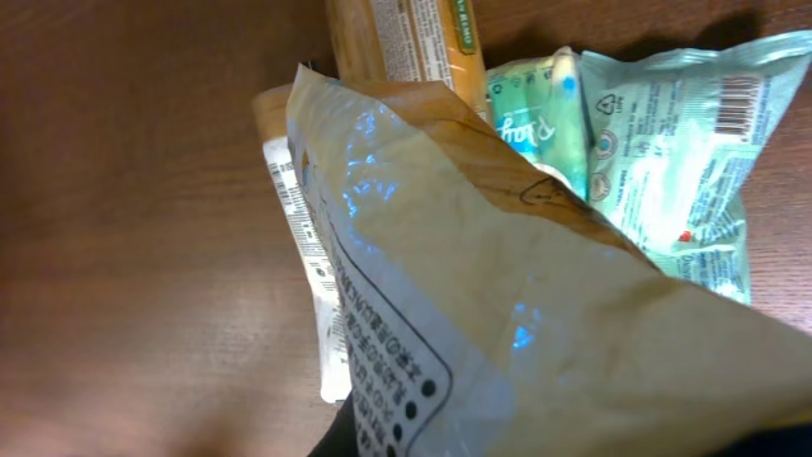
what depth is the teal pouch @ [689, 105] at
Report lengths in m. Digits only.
0.175

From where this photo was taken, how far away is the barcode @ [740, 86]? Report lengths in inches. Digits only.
6.7

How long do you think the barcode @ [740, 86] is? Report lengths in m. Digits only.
0.024

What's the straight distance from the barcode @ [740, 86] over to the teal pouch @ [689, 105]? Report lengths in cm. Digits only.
1.9

